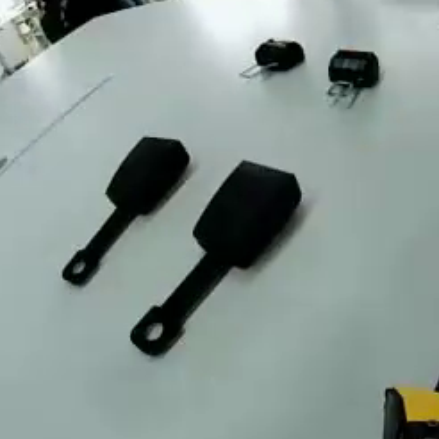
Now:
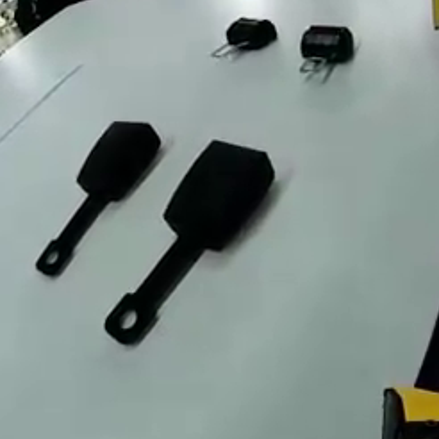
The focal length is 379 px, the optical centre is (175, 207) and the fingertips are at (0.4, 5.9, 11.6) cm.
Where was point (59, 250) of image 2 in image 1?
[86, 260]
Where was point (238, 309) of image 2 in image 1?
[263, 325]
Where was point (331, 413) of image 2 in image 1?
[348, 428]
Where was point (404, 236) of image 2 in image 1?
[424, 261]
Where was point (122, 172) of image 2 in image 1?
[151, 187]
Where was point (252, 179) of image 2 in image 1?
[280, 200]
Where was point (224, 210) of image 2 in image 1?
[252, 229]
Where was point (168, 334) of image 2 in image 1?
[193, 346]
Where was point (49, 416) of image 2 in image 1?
[67, 422]
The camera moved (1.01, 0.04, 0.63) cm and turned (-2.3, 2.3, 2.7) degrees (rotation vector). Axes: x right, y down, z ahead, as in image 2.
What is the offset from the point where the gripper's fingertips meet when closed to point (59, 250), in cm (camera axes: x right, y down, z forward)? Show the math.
Match in image 1: (86, 260)
Lens distortion: too large to triangulate
Depth ≈ 30.4 cm
Right of the camera ≈ -9.6 cm
Down from the camera ≈ 3.6 cm
From the fingertips = (right, down, depth) − fingertips = (-9.6, 3.6, 30.4) − (0.4, 5.9, 11.6) = (-10.0, -2.3, 18.8) cm
Between the fingers? no
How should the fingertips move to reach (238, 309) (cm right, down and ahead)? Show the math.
Match in image 1: (263, 325)
Lens distortion: too large to triangulate
Depth ≈ 21.9 cm
Right of the camera ≈ 3.8 cm
Down from the camera ≈ 6.1 cm
From the fingertips = (right, down, depth) − fingertips = (3.8, 6.1, 21.9) − (0.4, 5.9, 11.6) = (3.4, 0.2, 10.3) cm
Between the fingers? no
